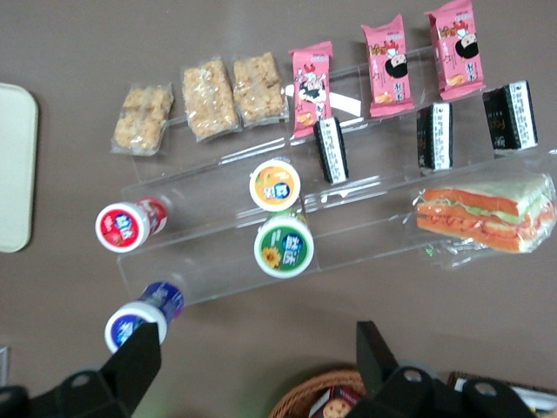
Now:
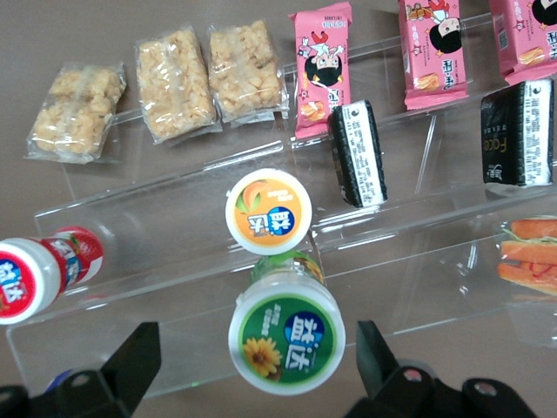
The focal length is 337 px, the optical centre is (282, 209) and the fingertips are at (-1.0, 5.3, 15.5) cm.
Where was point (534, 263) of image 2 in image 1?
[434, 215]
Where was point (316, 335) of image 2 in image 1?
[298, 246]
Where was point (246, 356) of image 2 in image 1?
[263, 257]
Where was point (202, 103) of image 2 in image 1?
[229, 113]
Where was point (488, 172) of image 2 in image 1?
[419, 160]
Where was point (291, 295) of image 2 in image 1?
[286, 225]
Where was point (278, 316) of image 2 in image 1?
[279, 236]
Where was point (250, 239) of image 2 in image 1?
[264, 201]
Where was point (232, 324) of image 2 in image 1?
[256, 240]
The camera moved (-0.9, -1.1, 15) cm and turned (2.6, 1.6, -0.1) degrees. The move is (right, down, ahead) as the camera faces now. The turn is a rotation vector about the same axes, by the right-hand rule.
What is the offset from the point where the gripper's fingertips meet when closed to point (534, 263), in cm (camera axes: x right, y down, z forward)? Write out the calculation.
Same point in image 1: (434, 215)
Lens distortion: small
Corrected for the turn = (434, 215) rotated by (-2.6, -1.6, 0.1) degrees = (423, 230)
Shift in x = 423 − 534 = -111 px
Pixels from centre = 423 − 282 = 141 px
Depth = (focal length × move right − pixels from centre × move ahead) ÷ shift = (337 × (-0.9) − 141 × 15) ÷ (-111) = (-303.3 − 2115) ÷ (-111) = -2418.3 ÷ (-111) = 21.8 cm
Right of the camera ≈ 16.6 cm
Down from the camera ≈ 3.5 cm
From the fingertips = (right, down, depth) − fingertips = (16.6, 3.5, 21.8) − (-1.0, 5.3, 15.5) = (17.6, -1.8, 6.3) cm
Between the fingers? no
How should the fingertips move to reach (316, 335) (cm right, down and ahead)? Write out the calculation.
Same point in image 1: (298, 246)
Lens distortion: small
Corrected for the turn = (298, 246) rotated by (-2.6, -1.6, 0.1) degrees = (289, 262)
Shift in y = 262 − 335 = -73 px
Pixels from centre = 262 − 209 = 53 px
Depth = (focal length × move down − pixels from centre × move ahead) ÷ shift = (337 × (-1.1) − 53 × 15) ÷ (-73) = (-370.7 − 795) ÷ (-73) = -1165.7 ÷ (-73) = 16.0 cm
Right of the camera = (x − centre x) × depth ÷ focal length = (316 − 282) × 16.0 ÷ 337 = 1.6 cm
Down from the camera = (y − centre y) × depth ÷ focal length = (335 − 209) × 16.0 ÷ 337 = 6.0 cm
From the fingertips = (right, down, depth) − fingertips = (1.6, 6.0, 16.0) − (-1.0, 5.3, 15.5) = (2.6, 0.7, 0.5) cm
Between the fingers? maybe
